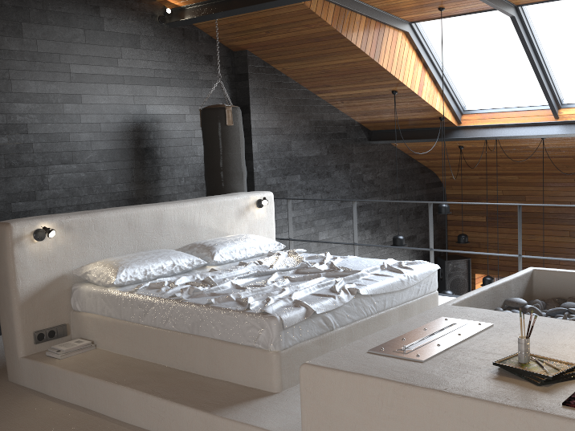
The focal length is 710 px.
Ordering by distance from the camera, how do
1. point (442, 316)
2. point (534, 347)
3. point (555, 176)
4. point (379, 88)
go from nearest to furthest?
point (534, 347)
point (442, 316)
point (379, 88)
point (555, 176)

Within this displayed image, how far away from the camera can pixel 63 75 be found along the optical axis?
22.0 feet

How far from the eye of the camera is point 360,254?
10.1 m

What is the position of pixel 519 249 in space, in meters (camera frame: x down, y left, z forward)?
(0.31, -2.13, 6.43)

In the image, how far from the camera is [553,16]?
7.44 meters

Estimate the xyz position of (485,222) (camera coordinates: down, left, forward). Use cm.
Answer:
(12, -325, 1154)

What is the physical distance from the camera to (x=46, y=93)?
6580mm

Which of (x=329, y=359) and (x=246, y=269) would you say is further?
(x=246, y=269)

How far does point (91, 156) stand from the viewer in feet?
22.8

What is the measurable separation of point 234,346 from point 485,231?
8.31m

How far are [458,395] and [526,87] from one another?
6641 mm

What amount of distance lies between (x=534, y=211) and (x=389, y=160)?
2496 mm

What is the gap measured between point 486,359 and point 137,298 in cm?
240

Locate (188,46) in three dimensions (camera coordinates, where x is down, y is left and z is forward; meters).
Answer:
(-1.85, 1.08, 7.86)

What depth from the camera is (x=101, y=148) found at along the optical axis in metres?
7.04

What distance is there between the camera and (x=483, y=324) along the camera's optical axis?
3623mm

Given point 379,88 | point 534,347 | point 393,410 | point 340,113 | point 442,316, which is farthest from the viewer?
point 340,113

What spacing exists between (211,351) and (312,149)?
536 centimetres

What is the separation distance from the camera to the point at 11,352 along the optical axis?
16.2 feet

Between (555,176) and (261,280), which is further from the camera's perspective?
(555,176)

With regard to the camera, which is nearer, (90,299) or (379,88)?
(90,299)

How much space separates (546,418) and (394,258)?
8373 mm

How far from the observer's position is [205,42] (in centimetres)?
805
